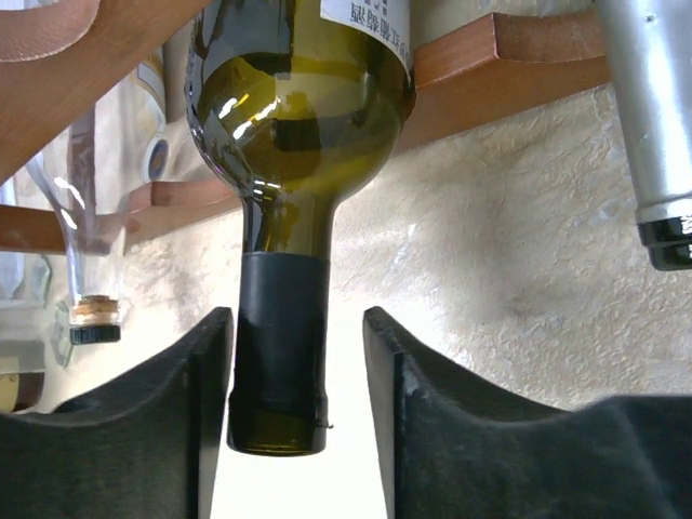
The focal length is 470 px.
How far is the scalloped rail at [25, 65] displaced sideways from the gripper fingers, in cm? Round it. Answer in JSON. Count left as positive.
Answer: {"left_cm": 7}
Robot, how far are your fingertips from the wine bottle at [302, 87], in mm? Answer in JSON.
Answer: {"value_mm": 68}
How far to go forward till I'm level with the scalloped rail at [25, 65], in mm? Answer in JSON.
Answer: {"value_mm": 33}
